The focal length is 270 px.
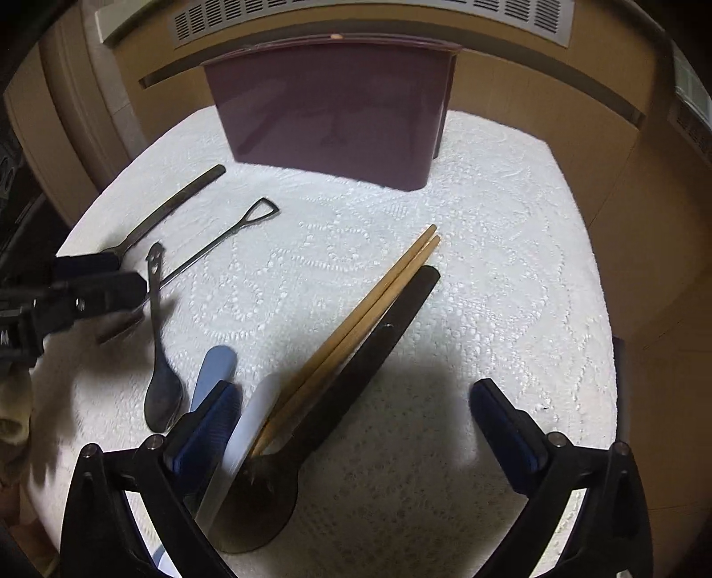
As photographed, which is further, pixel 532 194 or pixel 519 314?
pixel 532 194

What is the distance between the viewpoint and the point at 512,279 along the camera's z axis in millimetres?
139

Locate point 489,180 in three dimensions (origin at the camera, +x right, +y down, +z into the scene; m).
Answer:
(0.110, -0.099, 0.190)

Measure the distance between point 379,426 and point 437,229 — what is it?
0.388 feet

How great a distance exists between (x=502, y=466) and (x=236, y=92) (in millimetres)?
265

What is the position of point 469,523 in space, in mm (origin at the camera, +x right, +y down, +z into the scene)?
(48, 93, 79)

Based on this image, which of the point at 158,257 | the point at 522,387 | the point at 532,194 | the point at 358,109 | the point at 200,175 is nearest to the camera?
the point at 522,387

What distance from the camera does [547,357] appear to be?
114 millimetres

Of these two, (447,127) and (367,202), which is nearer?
(367,202)

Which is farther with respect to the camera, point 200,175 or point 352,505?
point 200,175

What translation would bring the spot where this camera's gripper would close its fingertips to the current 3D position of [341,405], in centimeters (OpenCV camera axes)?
(-0.7, 0.6, -2.4)

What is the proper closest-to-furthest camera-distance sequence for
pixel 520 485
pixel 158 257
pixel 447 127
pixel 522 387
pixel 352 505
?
pixel 520 485, pixel 352 505, pixel 522 387, pixel 158 257, pixel 447 127

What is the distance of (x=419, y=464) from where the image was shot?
0.095m

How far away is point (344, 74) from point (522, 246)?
0.505ft

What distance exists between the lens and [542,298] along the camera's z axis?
0.132 meters

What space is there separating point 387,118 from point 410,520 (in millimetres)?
205

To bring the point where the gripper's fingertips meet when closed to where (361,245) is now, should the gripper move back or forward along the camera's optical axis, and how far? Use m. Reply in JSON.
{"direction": "forward", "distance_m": 0.025}

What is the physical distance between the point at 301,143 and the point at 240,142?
0.064 m

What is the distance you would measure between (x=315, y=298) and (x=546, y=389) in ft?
0.416

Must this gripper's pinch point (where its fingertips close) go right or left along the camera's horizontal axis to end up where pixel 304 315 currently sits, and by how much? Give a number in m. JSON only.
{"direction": "left", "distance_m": 0.026}

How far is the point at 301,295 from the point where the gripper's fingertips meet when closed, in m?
0.049

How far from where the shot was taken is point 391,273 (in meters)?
0.140

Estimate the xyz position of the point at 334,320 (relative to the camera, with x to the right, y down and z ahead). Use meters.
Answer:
(-0.010, 0.009, 0.130)

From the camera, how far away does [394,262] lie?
147 mm

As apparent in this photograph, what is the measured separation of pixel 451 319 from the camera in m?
0.129

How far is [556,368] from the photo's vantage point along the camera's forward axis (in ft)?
0.364

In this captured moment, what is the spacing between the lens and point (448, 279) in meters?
0.140
